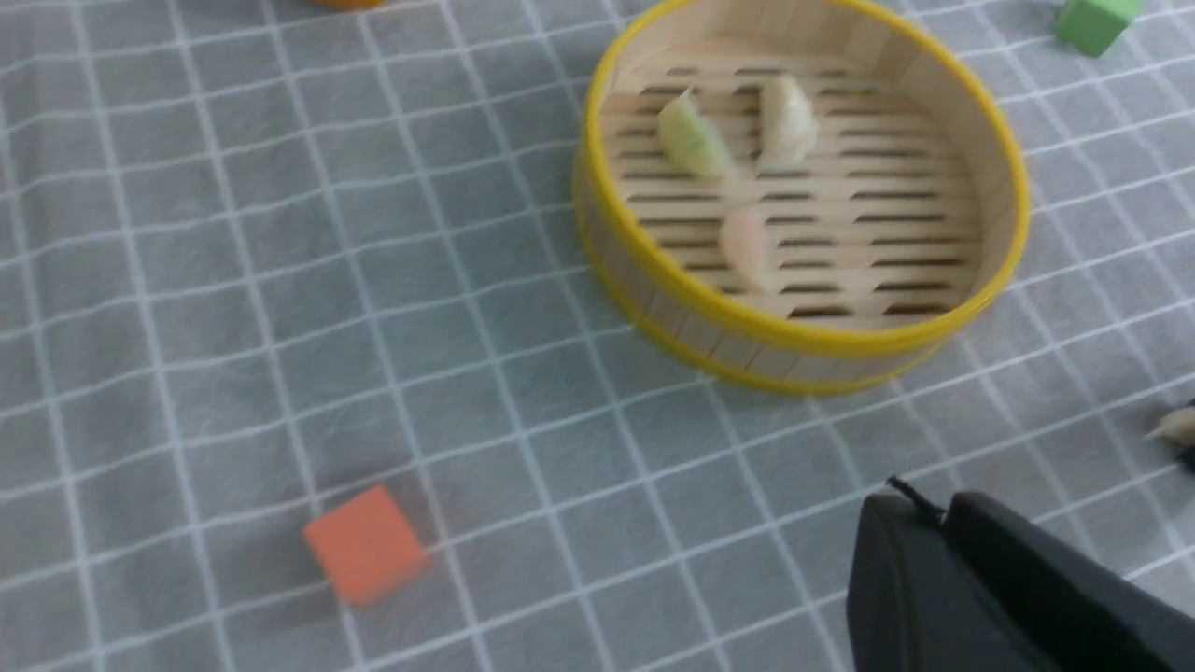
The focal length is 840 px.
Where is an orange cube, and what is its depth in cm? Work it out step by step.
Position in the image: (362, 539)
Opposite edges: (325, 571), (409, 524)
Size in pixels = √((409 − 325)² + (571 − 524)²) = 96 px
Physical size ≈ 3.6 cm
Depth = focal length × physical size ÷ size in pixels = 840 × 3.6 ÷ 96 = 31.5 cm
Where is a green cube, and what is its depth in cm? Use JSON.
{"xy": [1097, 29], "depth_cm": 53.8}
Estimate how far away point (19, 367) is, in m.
0.383
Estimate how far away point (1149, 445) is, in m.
0.440
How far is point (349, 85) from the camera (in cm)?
46.9
